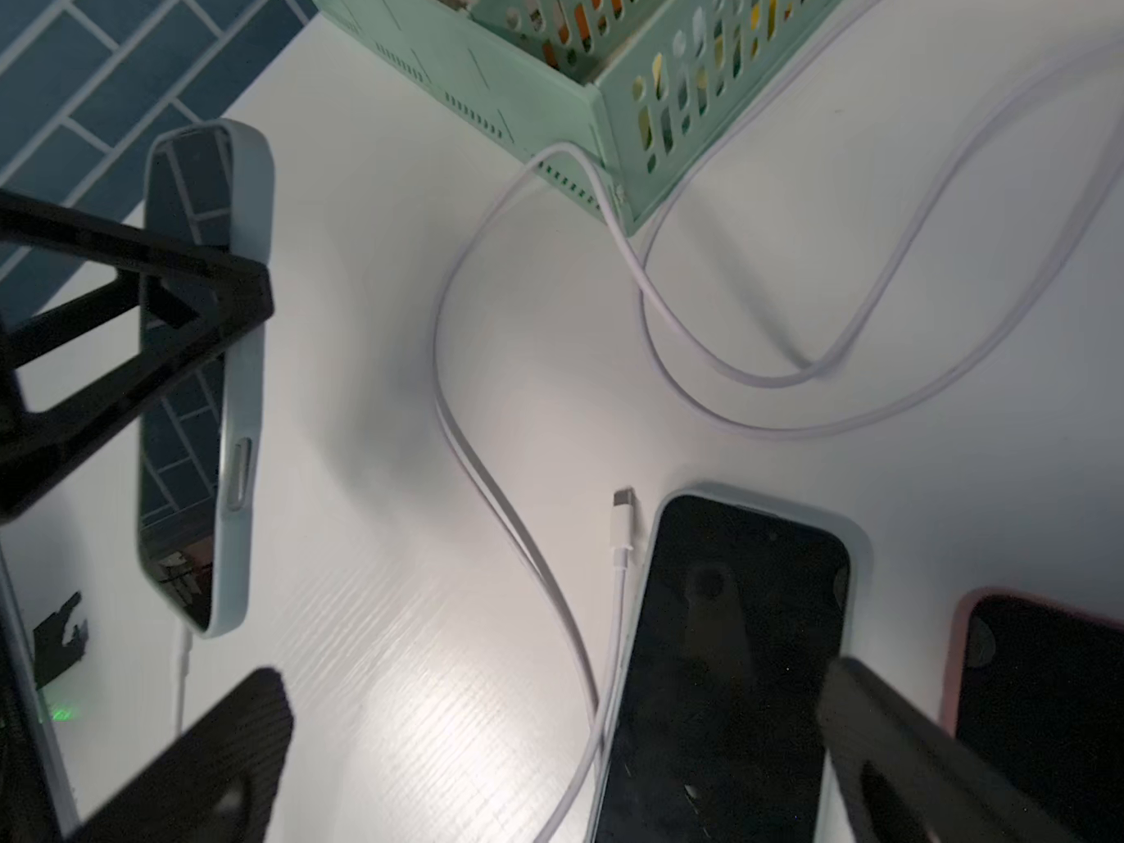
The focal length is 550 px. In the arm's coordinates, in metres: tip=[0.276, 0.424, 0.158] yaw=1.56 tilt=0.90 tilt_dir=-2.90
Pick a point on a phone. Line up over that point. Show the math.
Phone: at (716, 742)
Going straight down, the gripper lands at: (646, 648)
Gap right in the picture ≈ 0.023 m
Gap up in the picture ≈ -0.028 m
Picture right, in the arm's axes = (cos(yaw), sin(yaw)) = (cos(1.56), sin(1.56)) = (0.011, 1.000)
Picture up, in the arm's axes = (-sin(yaw), cos(yaw)) = (-1.000, 0.011)
Move = gap right × picture right + gap up × picture up = 0.023 × (0.011, 1.000) + (-0.028) × (-1.000, 0.011) = (0.028, 0.023) m
New position = tip + move = (0.276, 0.424) + (0.028, 0.023) = (0.304, 0.447) m
Length of the move = √(0.028² + 0.023²) = 0.036 m
Lined up before moving (within 0.02 m)? 0.036 ≥ 0.02, so no
